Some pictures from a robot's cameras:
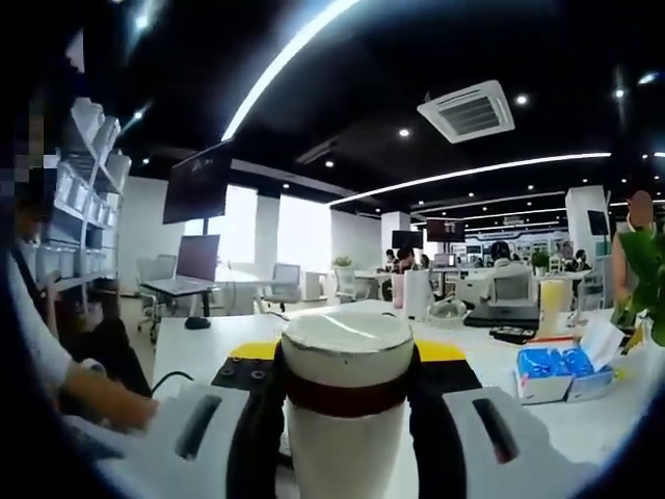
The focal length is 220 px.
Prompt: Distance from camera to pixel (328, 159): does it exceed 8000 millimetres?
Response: no

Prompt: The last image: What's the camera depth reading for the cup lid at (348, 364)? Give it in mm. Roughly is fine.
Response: 75

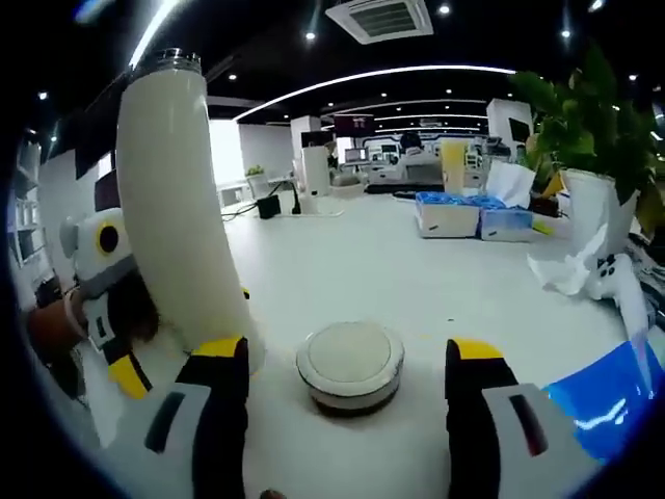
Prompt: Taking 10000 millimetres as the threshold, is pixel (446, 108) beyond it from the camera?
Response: no

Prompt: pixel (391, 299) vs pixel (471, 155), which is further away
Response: pixel (471, 155)

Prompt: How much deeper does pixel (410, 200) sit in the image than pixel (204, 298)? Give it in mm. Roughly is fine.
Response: 518

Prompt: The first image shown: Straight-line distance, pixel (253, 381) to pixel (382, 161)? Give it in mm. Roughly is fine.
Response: 4295

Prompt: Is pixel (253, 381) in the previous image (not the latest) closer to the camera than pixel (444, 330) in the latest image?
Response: yes

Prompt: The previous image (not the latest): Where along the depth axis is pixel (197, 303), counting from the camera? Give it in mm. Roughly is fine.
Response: 1797

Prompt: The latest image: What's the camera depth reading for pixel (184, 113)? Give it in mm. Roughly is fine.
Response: 74

